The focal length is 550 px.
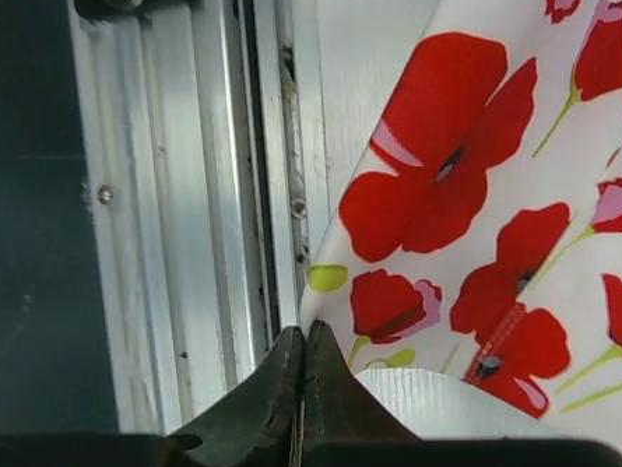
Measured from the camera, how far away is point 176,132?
0.887 feet

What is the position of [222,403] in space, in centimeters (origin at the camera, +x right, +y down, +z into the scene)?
(-1.5, 2.8, 9.1)

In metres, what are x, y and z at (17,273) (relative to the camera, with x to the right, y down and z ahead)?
(-0.169, 0.023, 0.321)

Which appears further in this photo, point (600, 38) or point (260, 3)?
point (260, 3)

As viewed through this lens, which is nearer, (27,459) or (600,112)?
(27,459)

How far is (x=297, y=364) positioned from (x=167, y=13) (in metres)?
0.212

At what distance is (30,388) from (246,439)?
307mm

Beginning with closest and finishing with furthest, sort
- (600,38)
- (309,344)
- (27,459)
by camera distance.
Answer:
1. (27,459)
2. (309,344)
3. (600,38)

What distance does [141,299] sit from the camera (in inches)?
11.34

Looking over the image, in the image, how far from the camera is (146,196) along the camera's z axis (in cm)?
28.0

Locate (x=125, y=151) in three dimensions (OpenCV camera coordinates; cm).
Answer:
(-9.3, -4.1, 28.3)

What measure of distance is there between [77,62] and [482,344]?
23.8 cm

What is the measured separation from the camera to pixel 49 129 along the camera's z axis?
302 millimetres

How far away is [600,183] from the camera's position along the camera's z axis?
198 mm

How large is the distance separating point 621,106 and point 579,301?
71 millimetres

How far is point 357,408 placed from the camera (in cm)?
8.6

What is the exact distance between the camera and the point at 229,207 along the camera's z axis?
0.865 feet

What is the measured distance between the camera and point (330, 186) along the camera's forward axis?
9.58 inches

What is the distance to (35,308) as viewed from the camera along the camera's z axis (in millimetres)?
319

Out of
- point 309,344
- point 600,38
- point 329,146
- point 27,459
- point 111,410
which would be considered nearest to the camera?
point 27,459

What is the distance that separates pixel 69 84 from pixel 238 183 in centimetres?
11.1

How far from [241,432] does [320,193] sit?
175mm

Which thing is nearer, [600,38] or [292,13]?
[600,38]
